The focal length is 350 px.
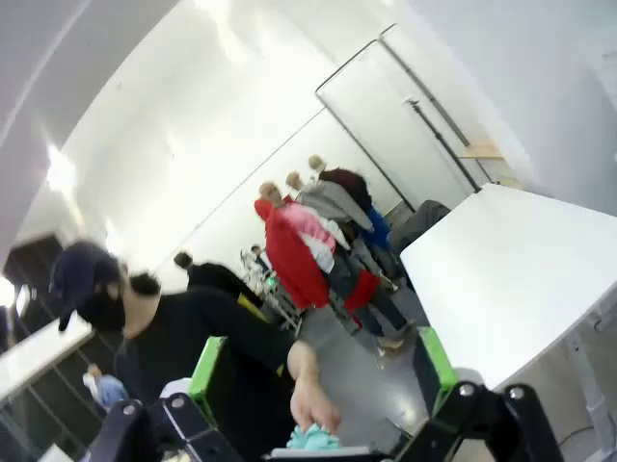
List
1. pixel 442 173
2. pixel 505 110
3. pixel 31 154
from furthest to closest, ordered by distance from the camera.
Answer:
pixel 442 173 > pixel 31 154 > pixel 505 110

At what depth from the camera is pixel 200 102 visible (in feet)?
16.713

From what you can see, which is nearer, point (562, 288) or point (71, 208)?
point (562, 288)

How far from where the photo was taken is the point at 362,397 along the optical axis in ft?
7.821

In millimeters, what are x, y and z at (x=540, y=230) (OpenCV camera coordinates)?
(704, -28, 893)

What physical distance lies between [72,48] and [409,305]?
330.9 cm

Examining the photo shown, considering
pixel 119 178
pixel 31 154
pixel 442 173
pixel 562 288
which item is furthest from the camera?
pixel 119 178

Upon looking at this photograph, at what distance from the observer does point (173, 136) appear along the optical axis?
5227mm

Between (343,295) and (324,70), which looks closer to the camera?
(343,295)

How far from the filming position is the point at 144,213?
555.6 cm

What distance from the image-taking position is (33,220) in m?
5.548

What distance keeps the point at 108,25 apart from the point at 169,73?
146.67 inches

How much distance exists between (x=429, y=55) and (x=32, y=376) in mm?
7537

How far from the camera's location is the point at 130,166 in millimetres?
5350

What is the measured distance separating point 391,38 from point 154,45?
3.953 metres

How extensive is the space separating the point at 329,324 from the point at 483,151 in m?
2.855

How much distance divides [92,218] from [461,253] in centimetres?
638.8

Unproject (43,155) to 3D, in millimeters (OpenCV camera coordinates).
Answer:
(-1923, -614, 1948)

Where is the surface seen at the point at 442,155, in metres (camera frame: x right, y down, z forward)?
(1.395, -0.885, 3.385)

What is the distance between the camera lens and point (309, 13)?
472.3 centimetres

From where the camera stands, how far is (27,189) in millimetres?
1976

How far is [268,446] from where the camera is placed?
0.738m
